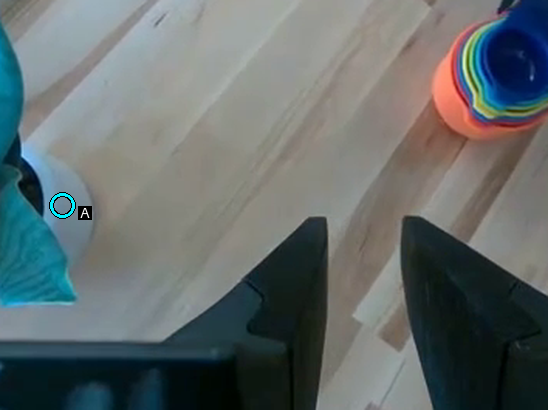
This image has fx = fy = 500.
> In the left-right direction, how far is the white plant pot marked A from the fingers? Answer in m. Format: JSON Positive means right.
{"right_m": -0.172}
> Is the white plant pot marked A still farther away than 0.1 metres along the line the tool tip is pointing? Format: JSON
{"value": true}
